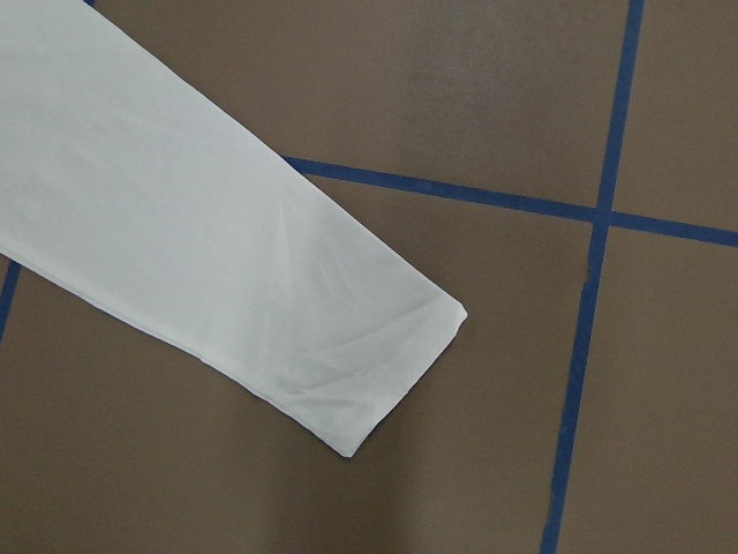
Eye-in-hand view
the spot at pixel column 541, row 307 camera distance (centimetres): 36
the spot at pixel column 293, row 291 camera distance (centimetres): 37
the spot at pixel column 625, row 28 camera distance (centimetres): 37
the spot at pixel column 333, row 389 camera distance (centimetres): 36
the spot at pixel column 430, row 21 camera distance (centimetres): 38
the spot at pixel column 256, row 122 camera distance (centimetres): 39
